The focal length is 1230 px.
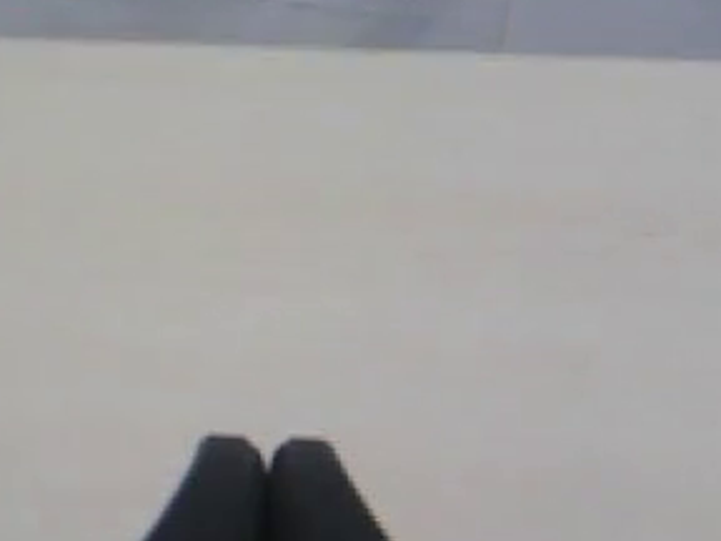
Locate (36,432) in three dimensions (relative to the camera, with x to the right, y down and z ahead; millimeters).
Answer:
(-112, 56, 423)

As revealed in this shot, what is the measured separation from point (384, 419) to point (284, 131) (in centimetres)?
21.4

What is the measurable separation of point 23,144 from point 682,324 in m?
0.314

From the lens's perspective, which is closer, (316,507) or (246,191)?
(316,507)

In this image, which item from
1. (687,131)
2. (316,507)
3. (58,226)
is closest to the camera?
(316,507)

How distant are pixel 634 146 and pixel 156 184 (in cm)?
23.2

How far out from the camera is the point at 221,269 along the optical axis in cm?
51.1

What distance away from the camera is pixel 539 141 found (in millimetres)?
614

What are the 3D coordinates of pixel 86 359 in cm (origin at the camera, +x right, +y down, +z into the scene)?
(-10.3, 3.4, 45.7)

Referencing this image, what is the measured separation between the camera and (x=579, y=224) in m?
0.553

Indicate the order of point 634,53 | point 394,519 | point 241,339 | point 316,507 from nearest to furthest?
point 316,507
point 394,519
point 241,339
point 634,53

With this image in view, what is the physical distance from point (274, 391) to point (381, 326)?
0.189 feet

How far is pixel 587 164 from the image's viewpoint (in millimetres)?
597

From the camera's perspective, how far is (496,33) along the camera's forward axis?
106.3cm

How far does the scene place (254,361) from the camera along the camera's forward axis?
461mm

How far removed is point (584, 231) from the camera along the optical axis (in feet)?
1.797

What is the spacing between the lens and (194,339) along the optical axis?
0.471 metres

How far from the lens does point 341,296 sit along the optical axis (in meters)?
0.499

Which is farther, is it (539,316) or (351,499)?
(539,316)

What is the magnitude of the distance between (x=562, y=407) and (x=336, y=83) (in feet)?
0.876

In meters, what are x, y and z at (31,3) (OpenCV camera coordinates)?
(-0.295, -0.240, 1.079)

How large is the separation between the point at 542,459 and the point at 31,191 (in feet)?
0.868

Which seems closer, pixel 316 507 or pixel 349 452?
pixel 316 507
